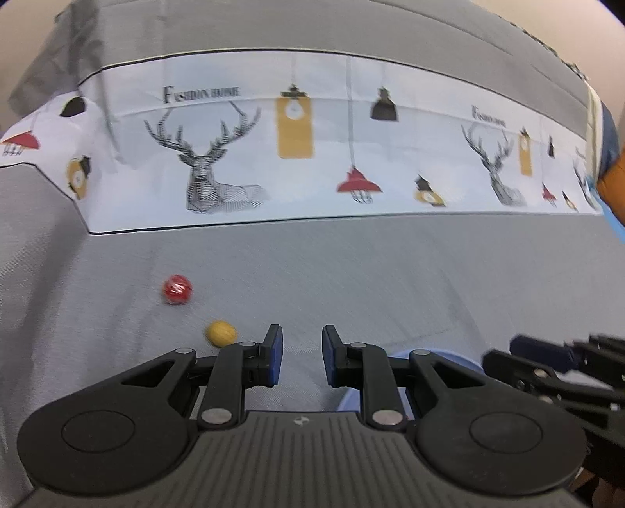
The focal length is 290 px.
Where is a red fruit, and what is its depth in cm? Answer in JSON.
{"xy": [176, 288], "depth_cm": 27.8}
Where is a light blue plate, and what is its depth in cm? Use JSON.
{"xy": [350, 403], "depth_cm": 22.1}
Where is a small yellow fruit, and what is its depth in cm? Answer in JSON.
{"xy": [220, 332], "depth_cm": 25.9}
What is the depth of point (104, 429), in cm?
4.5
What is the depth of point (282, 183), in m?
0.45
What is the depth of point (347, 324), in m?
0.30
